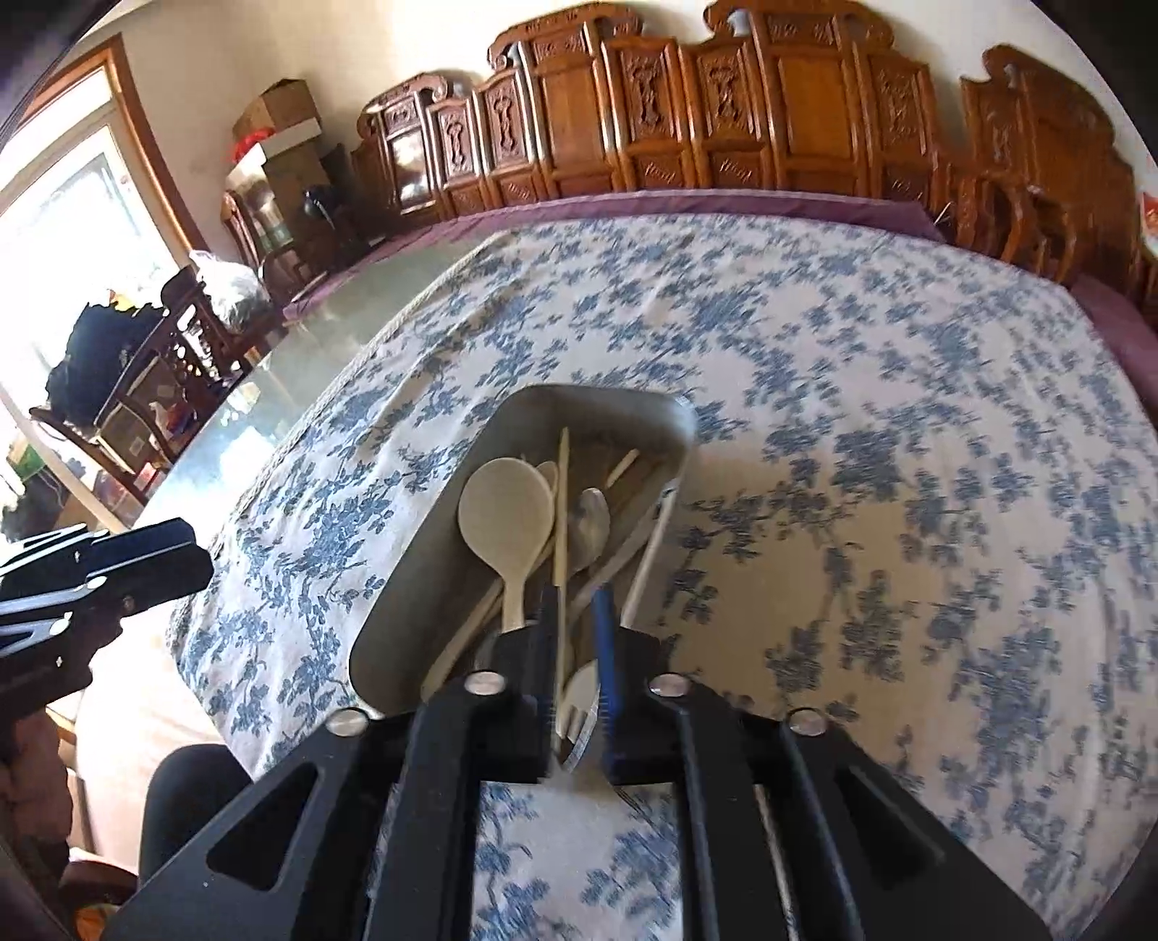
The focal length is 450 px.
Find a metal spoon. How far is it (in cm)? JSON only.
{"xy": [596, 522], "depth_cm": 24.0}
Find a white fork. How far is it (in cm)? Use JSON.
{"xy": [580, 706], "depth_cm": 18.7}
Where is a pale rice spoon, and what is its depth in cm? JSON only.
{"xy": [507, 511], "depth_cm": 24.4}
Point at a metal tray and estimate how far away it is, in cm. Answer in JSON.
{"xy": [428, 572], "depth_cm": 23.1}
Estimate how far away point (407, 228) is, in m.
1.518
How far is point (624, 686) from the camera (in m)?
0.083
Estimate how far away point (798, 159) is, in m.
0.832
